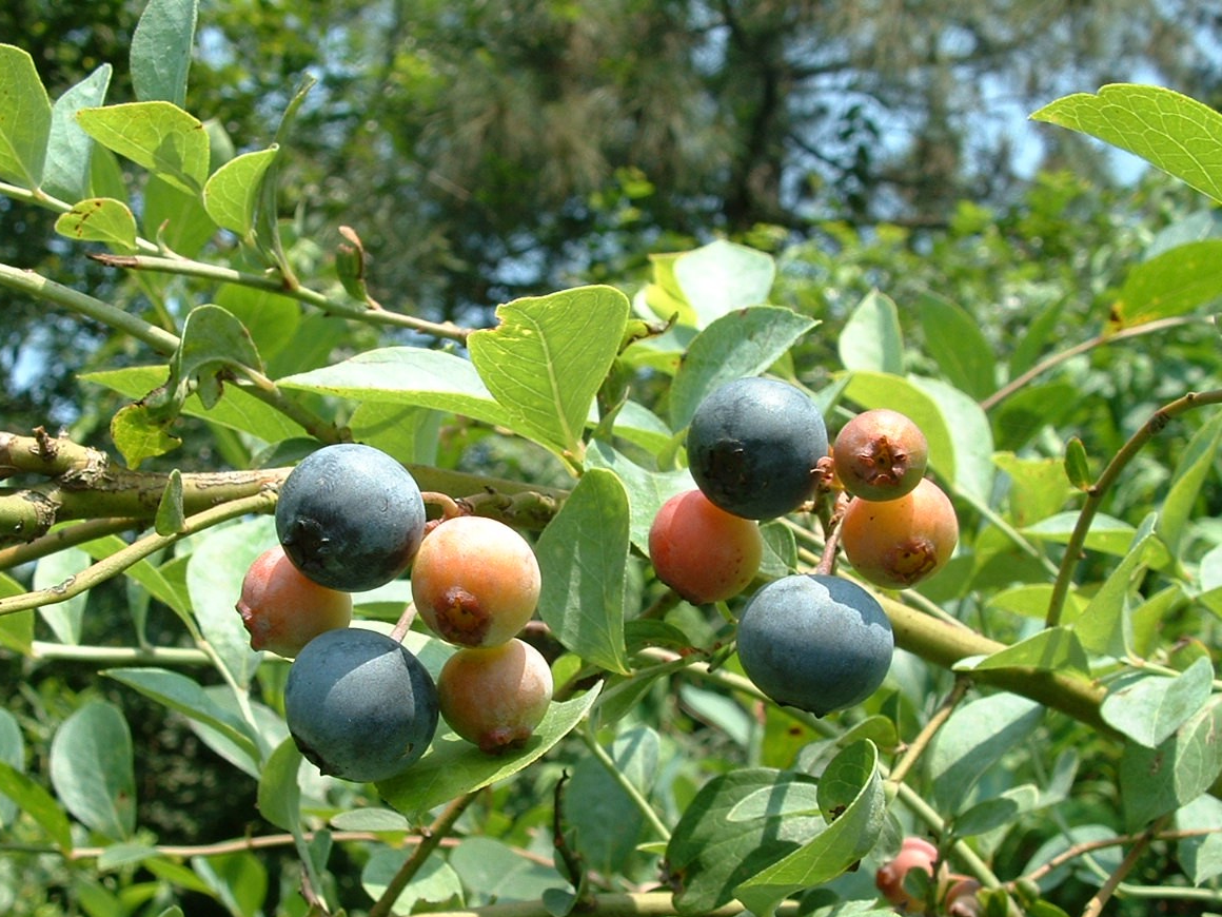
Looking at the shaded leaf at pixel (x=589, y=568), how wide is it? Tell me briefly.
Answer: The shaded leaf at pixel (x=589, y=568) has a width of 0.8 cm.
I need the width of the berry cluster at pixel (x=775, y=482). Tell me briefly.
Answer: The width across the berry cluster at pixel (x=775, y=482) works out to 2.7 cm.
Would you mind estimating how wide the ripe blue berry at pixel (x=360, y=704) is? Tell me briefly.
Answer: The width across the ripe blue berry at pixel (x=360, y=704) works out to 1.3 cm.
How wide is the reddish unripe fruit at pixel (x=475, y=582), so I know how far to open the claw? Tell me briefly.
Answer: The reddish unripe fruit at pixel (x=475, y=582) has a width of 1.1 cm.
